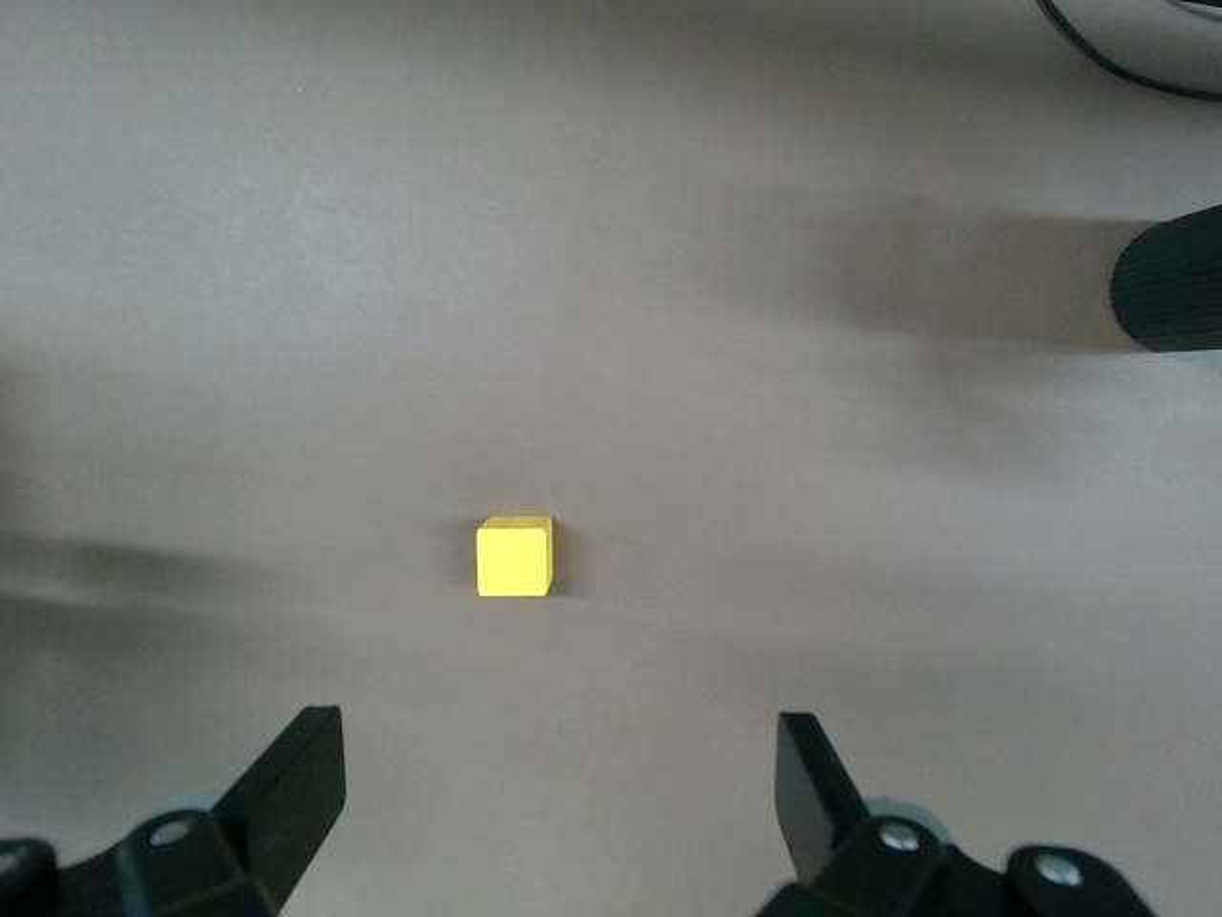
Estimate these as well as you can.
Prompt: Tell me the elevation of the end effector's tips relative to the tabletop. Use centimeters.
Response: 40.5 centimeters

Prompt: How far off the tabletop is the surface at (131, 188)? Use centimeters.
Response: 0.0 centimeters

